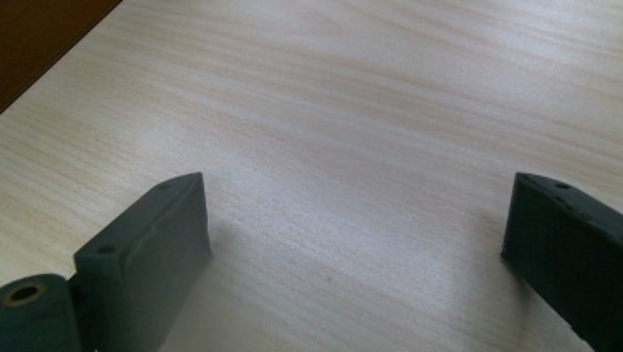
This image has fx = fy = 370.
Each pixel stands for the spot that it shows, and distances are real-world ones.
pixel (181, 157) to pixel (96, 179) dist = 2.9 centimeters
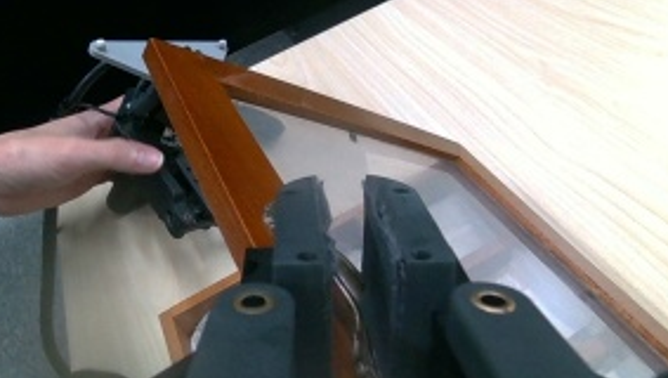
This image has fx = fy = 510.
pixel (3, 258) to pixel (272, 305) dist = 164.8 centimeters
